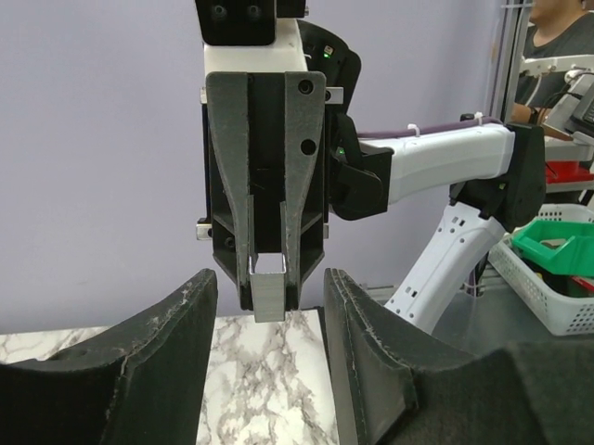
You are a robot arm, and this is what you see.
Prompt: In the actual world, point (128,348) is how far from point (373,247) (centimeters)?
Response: 75.5 centimeters

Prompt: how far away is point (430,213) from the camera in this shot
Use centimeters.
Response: 78.2 centimeters

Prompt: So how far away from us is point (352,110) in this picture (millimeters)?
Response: 675 millimeters

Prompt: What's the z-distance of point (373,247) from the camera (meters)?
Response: 0.807 meters

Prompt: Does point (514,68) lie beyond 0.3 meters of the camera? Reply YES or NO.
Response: YES

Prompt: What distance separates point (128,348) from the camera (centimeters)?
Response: 7.6 centimeters

